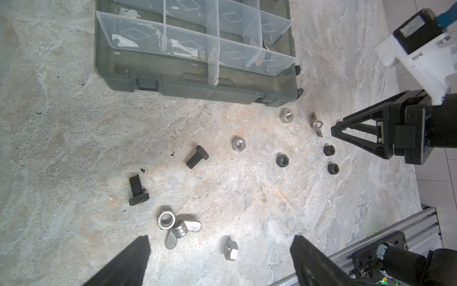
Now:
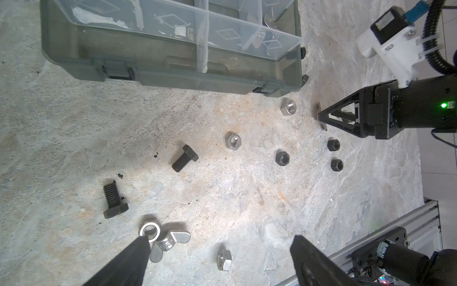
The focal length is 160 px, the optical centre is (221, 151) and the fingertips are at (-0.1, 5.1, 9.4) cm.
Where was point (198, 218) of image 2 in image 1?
[207, 211]
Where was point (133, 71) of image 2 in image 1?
[158, 83]
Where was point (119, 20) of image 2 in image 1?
[148, 45]
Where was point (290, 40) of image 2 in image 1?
[286, 59]
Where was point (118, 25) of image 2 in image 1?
[146, 48]
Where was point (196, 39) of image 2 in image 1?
[208, 59]
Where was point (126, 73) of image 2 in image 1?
[153, 85]
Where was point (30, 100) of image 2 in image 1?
[75, 106]
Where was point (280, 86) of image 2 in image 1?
[278, 97]
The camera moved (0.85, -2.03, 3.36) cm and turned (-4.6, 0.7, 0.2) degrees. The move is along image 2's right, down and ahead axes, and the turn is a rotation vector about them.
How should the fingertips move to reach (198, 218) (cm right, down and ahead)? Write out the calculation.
Match in image 1: (207, 211)
Lens distortion: small
With the camera's turn undone = (207, 211) rotated by (4.6, -0.7, -0.2) degrees = (206, 197)
Parallax in y = 197 - 218 = -21 px
Pixels from centre = 197 - 151 = 46 px
Depth = (focal length * move down - pixels from centre * move ahead) / parallax = (160 * (-2.03) - 46 * 3.36) / (-21) = (-324.8 - 154.56) / (-21) = -479.36 / (-21) = 22.8 cm
Right of the camera: about -3.2 cm
Down from the camera: about 8.9 cm
From the fingertips = (right, down, depth) - fingertips = (-3.2, 8.9, 22.8) - (-0.1, 5.1, 9.4) = (-3.1, 3.8, 13.4) cm
Between the fingers? no
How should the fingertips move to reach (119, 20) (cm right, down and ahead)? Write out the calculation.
Match in image 1: (148, 45)
Lens distortion: small
With the camera's turn undone = (148, 45) rotated by (4.6, -0.7, -0.2) degrees = (141, 25)
Parallax in x = 141 - 119 = 22 px
Pixels from centre = 141 - 221 = -80 px
Depth = (focal length * move right - pixels from centre * move ahead) / parallax = (160 * 0.85 - (-80) * 3.36) / 22 = (136 - (-268.8)) / 22 = 404.8 / 22 = 18.4 cm
Right of the camera: about -11.6 cm
Down from the camera: about -14.1 cm
From the fingertips = (right, down, depth) - fingertips = (-11.6, -14.1, 18.4) - (-0.1, 5.1, 9.4) = (-11.5, -19.2, 9.0) cm
Between the fingers? no
